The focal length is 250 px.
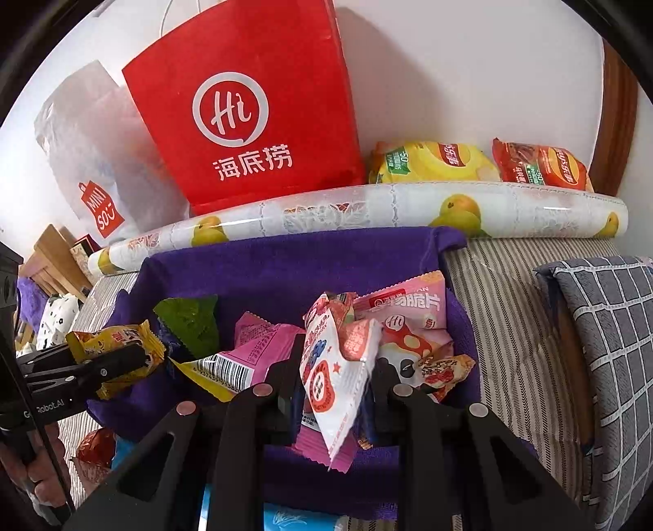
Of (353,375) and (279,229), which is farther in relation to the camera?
(279,229)

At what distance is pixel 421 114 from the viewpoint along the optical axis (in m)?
0.273

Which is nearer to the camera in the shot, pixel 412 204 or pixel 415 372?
pixel 415 372

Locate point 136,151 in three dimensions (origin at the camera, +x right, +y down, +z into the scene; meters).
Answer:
(-0.256, -0.166, 0.223)

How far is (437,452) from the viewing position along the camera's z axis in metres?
0.050

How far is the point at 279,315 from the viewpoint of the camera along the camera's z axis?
209mm

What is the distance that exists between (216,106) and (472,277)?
29.1 cm

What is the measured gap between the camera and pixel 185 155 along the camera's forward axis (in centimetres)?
22.7

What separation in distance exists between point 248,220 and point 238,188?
6.6 cm

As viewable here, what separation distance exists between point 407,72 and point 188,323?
0.366 metres

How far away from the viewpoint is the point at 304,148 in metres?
0.221

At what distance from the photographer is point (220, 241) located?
238mm

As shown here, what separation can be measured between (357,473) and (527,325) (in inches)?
6.84

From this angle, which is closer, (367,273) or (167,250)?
(367,273)

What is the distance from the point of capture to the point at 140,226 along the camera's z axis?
0.274m

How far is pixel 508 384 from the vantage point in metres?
0.139

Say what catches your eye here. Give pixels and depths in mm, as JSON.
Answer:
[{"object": "pink packet", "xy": [339, 368], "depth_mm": 88}]

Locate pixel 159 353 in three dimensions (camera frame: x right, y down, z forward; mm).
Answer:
(-129, 57, 150)
